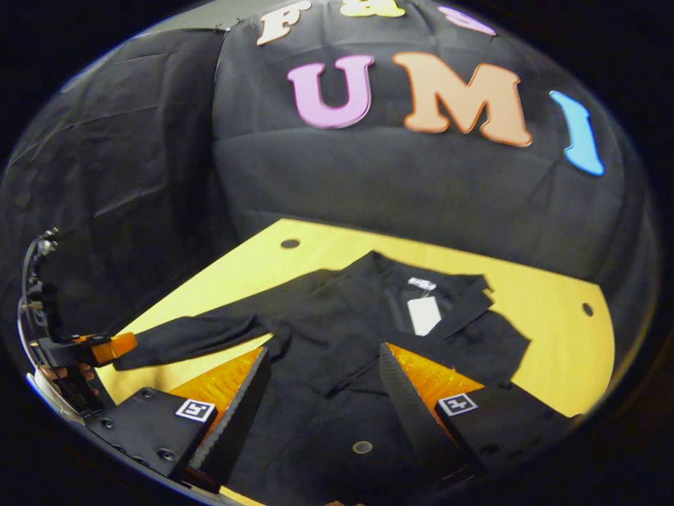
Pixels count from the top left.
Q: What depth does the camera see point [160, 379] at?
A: Approx. 22cm
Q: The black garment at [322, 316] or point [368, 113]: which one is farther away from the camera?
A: Point [368, 113]
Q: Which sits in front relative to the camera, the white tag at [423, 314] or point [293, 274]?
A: The white tag at [423, 314]
